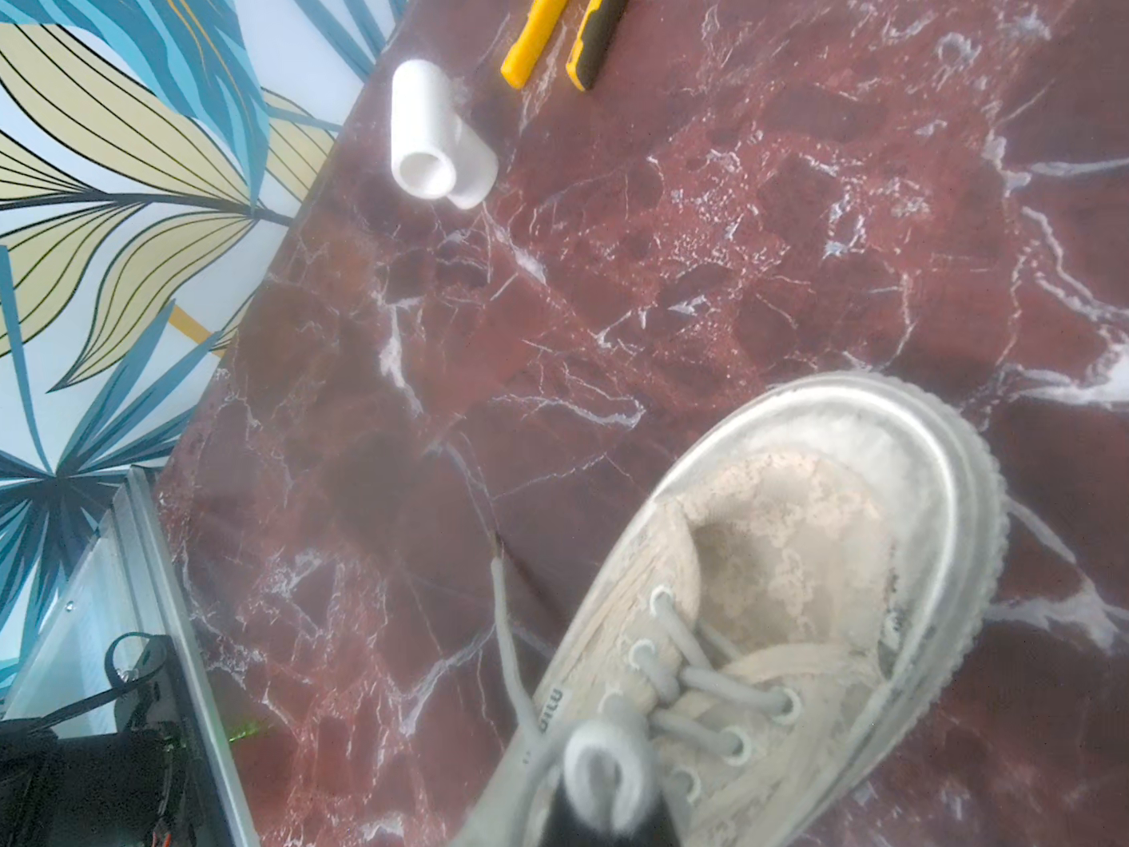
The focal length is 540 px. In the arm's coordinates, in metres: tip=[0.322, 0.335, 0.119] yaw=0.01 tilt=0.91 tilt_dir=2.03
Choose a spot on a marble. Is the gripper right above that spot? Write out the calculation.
Marble: at (1049, 204)
Going straight down, the gripper lands at: (702, 743)
Offset right in the image ≈ 0.108 m
Offset up in the image ≈ 0.149 m
Image right, in the arm's axes = (cos(yaw), sin(yaw)) = (cos(0.01), sin(0.01)) = (1.000, 0.010)
Image up, in the arm's axes = (-sin(yaw), cos(yaw)) = (-0.010, 1.000)
Move = offset right * image right + offset up * image up = 0.108 * (1.000, 0.010) + 0.149 * (-0.010, 1.000) = (0.107, 0.150) m
New position = tip + move = (0.322, 0.335) + (0.107, 0.150) = (0.429, 0.485) m
Distance to move = sqrt(0.107^2 + 0.150^2) = 0.184 m
Lined up (within 0.02 m)? 0.184 >= 0.02, so no
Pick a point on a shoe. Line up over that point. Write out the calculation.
Shoe: at (777, 621)
Going straight down, the gripper lands at: (702, 743)
Offset right in the image ≈ 0.017 m
Offset up in the image ≈ 0.029 m
Image right, in the arm's axes = (cos(yaw), sin(yaw)) = (cos(0.01), sin(0.01)) = (1.000, 0.010)
Image up, in the arm's axes = (-sin(yaw), cos(yaw)) = (-0.010, 1.000)
Move = offset right * image right + offset up * image up = 0.017 * (1.000, 0.010) + 0.029 * (-0.010, 1.000) = (0.017, 0.029) m
New position = tip + move = (0.322, 0.335) + (0.017, 0.029) = (0.339, 0.364) m
Distance to move = sqrt(0.017^2 + 0.029^2) = 0.034 m
Lined up before moving (within 0.02 m)? 0.034 >= 0.02, so no
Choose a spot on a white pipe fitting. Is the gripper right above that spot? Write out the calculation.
White pipe fitting: at (442, 158)
Going straight down, the gripper lands at: (702, 743)
Offset right in the image ≈ -0.133 m
Offset up in the image ≈ 0.257 m
Image right, in the arm's axes = (cos(yaw), sin(yaw)) = (cos(0.01), sin(0.01)) = (1.000, 0.010)
Image up, in the arm's axes = (-sin(yaw), cos(yaw)) = (-0.010, 1.000)
Move = offset right * image right + offset up * image up = -0.133 * (1.000, 0.010) + 0.257 * (-0.010, 1.000) = (-0.136, 0.256) m
New position = tip + move = (0.322, 0.335) + (-0.136, 0.256) = (0.186, 0.591) m
Distance to move = sqrt((-0.136)^2 + 0.256^2) = 0.290 m
Lined up (within 0.02 m)? 0.290 >= 0.02, so no
